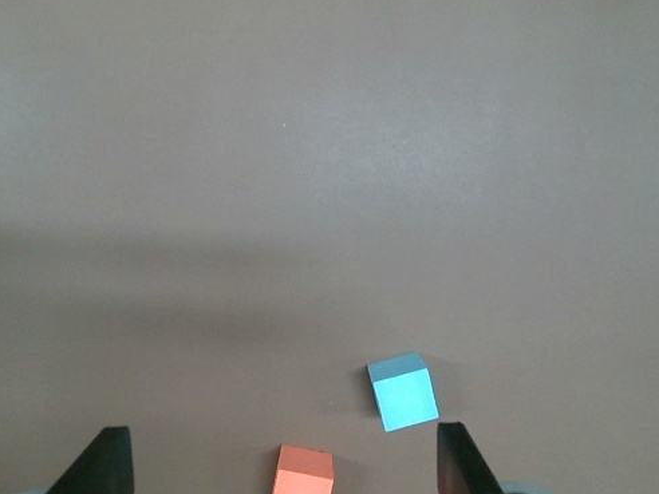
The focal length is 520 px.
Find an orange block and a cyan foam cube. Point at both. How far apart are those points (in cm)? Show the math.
Orange block: pixel (304, 473), depth ≈ 57.1 cm
Cyan foam cube: pixel (402, 386), depth ≈ 55.6 cm
Difference across the image ≈ 14.6 cm
Depth difference = 57.1 − 55.6 = 1.5 cm
Straight-line distance = √(difference across the image² + depth difference²) = √(14.6² + 1.5²) = 14.7 cm
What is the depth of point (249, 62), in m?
0.570
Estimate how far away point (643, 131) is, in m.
0.588
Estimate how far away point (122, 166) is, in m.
0.578
